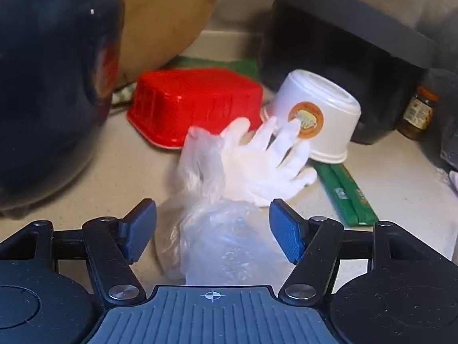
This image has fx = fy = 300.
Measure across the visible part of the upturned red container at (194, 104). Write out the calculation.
Real size ≈ 17.7 cm
Edges: (127, 111), (262, 104)
Size in the image = sqrt((262 - 127)^2 + (111 - 104)^2) = 135 px
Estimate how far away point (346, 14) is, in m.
0.41
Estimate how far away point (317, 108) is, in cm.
36.1
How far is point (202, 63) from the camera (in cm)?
51.9
